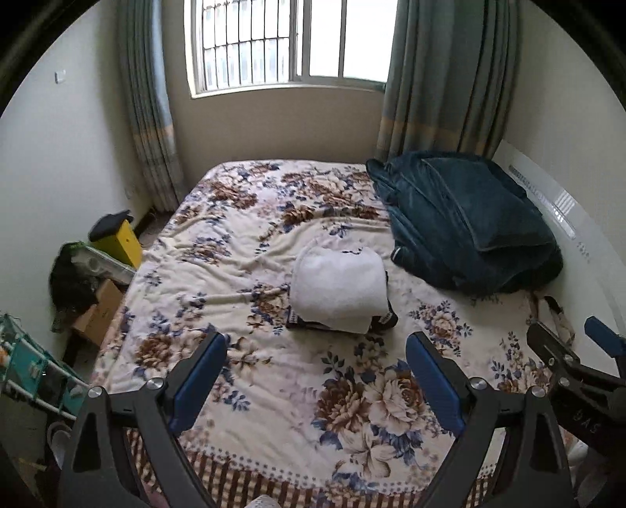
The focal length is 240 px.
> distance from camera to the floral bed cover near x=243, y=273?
82 centimetres
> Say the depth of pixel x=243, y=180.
127 centimetres
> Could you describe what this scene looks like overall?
This is a bedroom seen from above a bed, with robot arms or grippers with blue pads reaching in from the bottom and right. Folded white fabric and a large dark teal bundle lie on the patterned bedding. Behind the bed is a bright window with curtains on both sides, and assorted items sit on the floor to the left.
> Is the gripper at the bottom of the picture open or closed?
The gripper is open.
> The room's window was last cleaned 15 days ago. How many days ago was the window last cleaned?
The window was last cleaned 15 days ago.
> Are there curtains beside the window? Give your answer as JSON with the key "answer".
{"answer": "yes"}
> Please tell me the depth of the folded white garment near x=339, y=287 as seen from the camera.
61 centimetres
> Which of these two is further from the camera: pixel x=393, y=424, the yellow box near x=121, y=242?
The yellow box near x=121, y=242
